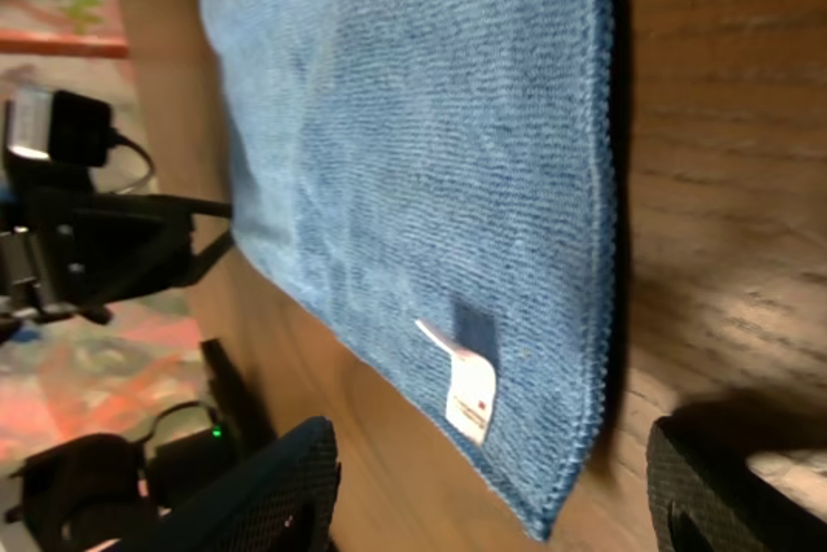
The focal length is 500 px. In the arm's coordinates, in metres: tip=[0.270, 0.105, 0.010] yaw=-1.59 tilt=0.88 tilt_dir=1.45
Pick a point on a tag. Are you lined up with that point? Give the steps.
Tag: pixel (473, 376)
Going straight down, the gripper lands at: (564, 412)
Gap right in the image ≈ -0.034 m
Gap up in the image ≈ -0.008 m, after correcting for the viewing angle (in raw pixels, the point is above the landing spot)
Image right, in the arm's axes = (cos(yaw), sin(yaw)) = (cos(-1.59), sin(-1.59)) = (-0.019, -1.000)
Image up, in the arm's axes = (-sin(yaw), cos(yaw)) = (1.000, -0.019)
Move = gap right · image right + gap up · image up = -0.034 · (-0.019, -1.000) + (-0.008) · (1.000, -0.019) = (-0.007, 0.034) m
Target = tip + move = (0.270, 0.105) + (-0.007, 0.034) = (0.263, 0.139) m
Distance to move = √((-0.007)² + 0.034²) = 0.035 m
Lined up (within 0.02 m)? 0.035 ≥ 0.02, so no
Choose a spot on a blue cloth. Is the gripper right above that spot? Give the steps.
Blue cloth: pixel (422, 170)
Going straight down, the gripper lands at: (564, 412)
Gap right in the image ≈ -0.060 m
Gap up in the image ≈ 0.044 m
Image right, in the arm's axes = (cos(yaw), sin(yaw)) = (cos(-1.59), sin(-1.59)) = (-0.019, -1.000)
Image up, in the arm's axes = (-sin(yaw), cos(yaw)) = (1.000, -0.019)
Move = gap right · image right + gap up · image up = -0.060 · (-0.019, -1.000) + 0.044 · (1.000, -0.019) = (0.045, 0.059) m
Target = tip + move = (0.270, 0.105) + (0.045, 0.059) = (0.315, 0.164) m
Distance to move = √(0.045² + 0.059²) = 0.074 m
Lined up (within 0.02 m)? 0.074 ≥ 0.02, so no
